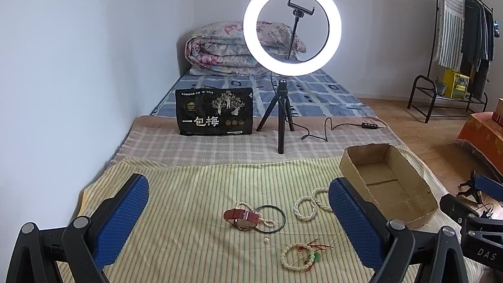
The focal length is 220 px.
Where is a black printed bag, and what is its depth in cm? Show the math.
Position in the image: (214, 112)
Endpoints: (176, 112), (253, 111)
Apparent size = sqrt((253 - 176)^2 + (112 - 111)^2) = 77 px
True size ≈ 23.6 cm
Distance = focal length * true size / apparent size = 220 * 23.6 / 77 = 67.4 cm
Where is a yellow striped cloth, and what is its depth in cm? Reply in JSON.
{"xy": [183, 263], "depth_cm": 29.7}
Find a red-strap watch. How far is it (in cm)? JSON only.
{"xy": [243, 217], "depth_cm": 34.1}
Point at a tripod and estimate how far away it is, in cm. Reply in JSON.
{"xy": [285, 111], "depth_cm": 60.4}
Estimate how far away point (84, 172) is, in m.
0.42
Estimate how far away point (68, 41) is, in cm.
34.5
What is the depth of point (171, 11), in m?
1.06
